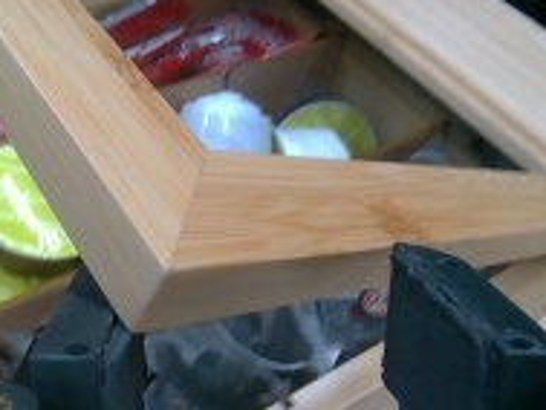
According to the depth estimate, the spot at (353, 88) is 31.4 centimetres from the camera.
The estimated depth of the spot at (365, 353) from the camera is 19.4 centimetres.
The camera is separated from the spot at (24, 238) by 20.4 centimetres.
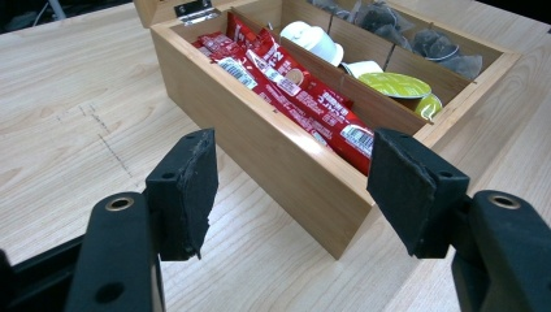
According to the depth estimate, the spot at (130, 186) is 21.9 centimetres from the camera.
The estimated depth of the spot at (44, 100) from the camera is 27.6 centimetres.
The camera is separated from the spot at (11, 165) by 22.5 centimetres.
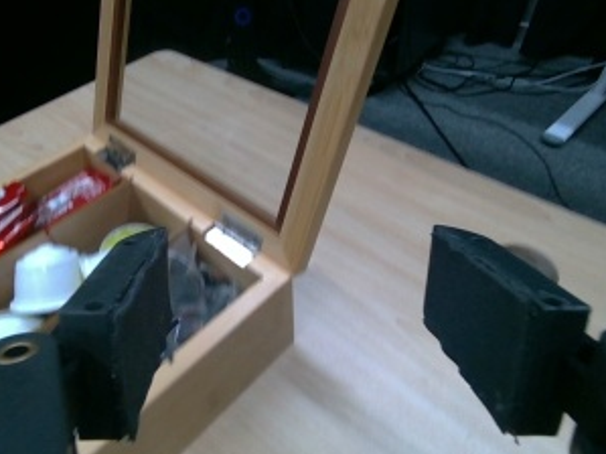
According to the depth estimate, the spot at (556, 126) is 154.6 centimetres from the camera.
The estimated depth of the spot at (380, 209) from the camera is 39.7 centimetres.
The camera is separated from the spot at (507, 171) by 143.4 centimetres.
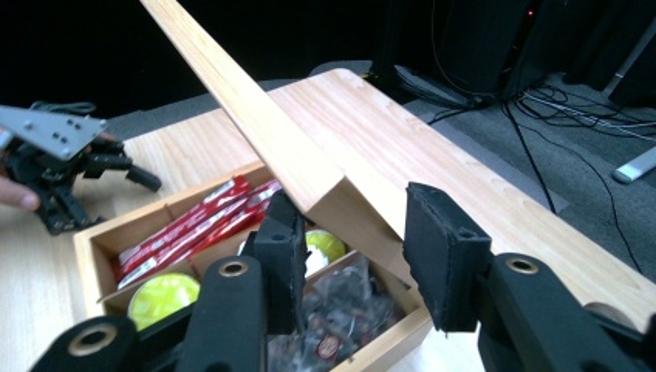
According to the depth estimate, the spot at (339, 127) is 52.0 centimetres from the camera.
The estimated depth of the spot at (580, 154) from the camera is 144.8 centimetres.
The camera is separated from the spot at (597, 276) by 35.8 centimetres.
